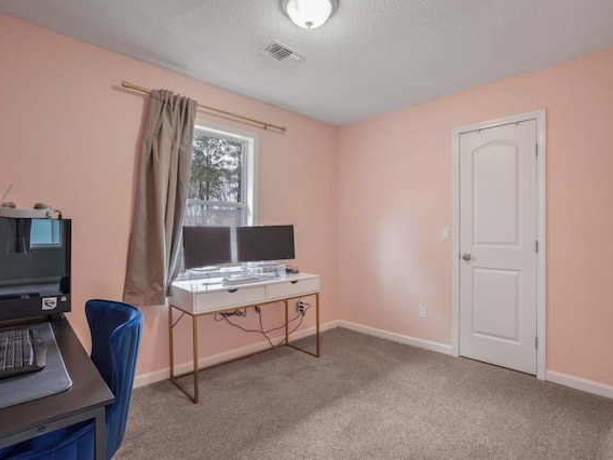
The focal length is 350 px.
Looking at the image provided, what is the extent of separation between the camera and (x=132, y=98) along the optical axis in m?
2.65

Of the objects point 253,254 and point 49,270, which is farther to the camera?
point 253,254

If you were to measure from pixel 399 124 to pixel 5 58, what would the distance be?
324cm

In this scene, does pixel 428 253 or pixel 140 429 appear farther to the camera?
pixel 428 253

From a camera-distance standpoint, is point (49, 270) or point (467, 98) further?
point (467, 98)

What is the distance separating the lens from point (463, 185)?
3198mm

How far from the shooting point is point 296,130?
3.85 meters

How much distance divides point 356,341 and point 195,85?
295 cm

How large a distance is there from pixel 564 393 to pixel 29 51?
4.34 m

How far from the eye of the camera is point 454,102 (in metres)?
3.26

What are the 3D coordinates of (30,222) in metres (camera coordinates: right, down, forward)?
(-1.43, -0.04, 1.83)

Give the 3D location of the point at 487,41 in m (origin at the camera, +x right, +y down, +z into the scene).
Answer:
(1.23, -1.28, 2.32)

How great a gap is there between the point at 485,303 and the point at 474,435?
1342 mm

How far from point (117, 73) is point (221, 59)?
0.77 meters

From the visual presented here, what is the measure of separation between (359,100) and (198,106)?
1.56 m

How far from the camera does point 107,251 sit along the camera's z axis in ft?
8.36

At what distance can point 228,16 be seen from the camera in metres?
2.12

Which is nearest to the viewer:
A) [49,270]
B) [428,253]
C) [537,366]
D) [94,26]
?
[49,270]

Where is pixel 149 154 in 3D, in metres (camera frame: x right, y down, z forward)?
(-1.20, -0.57, 2.67)

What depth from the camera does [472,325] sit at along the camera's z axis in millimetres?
3163

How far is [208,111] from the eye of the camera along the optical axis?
121 inches

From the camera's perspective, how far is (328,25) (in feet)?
7.15

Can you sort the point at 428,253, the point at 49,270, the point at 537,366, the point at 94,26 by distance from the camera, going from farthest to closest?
the point at 428,253 → the point at 537,366 → the point at 94,26 → the point at 49,270
